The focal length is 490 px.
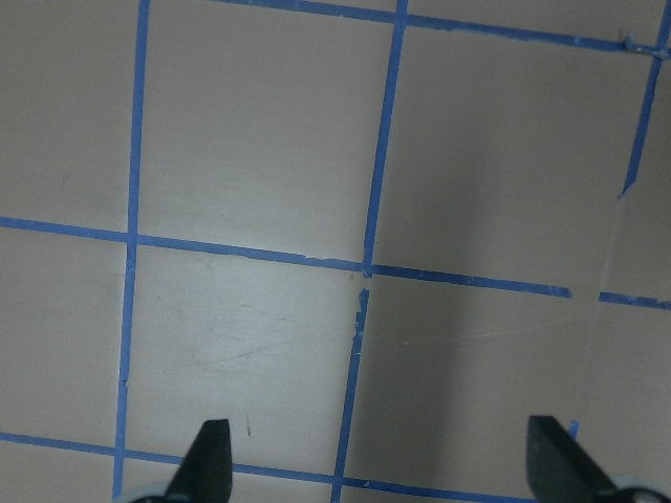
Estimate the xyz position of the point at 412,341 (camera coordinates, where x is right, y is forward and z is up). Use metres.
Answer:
(0.077, 0.506, -0.091)

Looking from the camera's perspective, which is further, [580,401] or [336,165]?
[580,401]

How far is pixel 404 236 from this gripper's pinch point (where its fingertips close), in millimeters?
340

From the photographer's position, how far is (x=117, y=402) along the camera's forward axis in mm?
524

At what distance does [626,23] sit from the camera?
450 millimetres

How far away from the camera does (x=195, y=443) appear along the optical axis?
12.9cm

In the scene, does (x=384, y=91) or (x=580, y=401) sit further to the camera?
(x=580, y=401)

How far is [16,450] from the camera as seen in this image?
1.758ft

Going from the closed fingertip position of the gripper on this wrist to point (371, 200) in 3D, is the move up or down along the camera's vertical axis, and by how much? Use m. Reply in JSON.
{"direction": "up", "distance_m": 0.110}

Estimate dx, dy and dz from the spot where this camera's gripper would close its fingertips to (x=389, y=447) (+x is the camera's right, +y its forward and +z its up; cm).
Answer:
(4.3, 36.6, -15.3)

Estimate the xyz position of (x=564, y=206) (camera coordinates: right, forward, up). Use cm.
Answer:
(22.3, 47.9, 4.6)

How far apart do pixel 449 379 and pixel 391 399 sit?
0.06 meters

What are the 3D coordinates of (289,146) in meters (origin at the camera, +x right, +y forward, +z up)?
(-0.047, 0.476, 0.105)

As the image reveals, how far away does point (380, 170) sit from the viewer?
1.569ft

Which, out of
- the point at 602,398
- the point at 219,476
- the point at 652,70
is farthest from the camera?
the point at 602,398

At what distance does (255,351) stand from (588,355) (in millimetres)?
347

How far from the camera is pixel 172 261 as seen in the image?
1.633 feet

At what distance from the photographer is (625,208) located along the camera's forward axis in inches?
18.80

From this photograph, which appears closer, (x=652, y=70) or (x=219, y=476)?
(x=219, y=476)

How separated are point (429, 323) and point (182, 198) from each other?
28.0cm

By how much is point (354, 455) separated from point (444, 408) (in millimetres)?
110

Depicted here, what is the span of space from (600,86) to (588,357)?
10.65 inches

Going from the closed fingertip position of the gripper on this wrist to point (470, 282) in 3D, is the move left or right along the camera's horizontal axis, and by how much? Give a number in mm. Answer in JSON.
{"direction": "right", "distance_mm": 121}

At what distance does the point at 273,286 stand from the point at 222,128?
0.541 ft

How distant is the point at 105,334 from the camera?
1.681ft

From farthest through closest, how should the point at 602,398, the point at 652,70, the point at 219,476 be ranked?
the point at 602,398 > the point at 652,70 > the point at 219,476

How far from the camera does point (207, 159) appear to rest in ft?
1.57
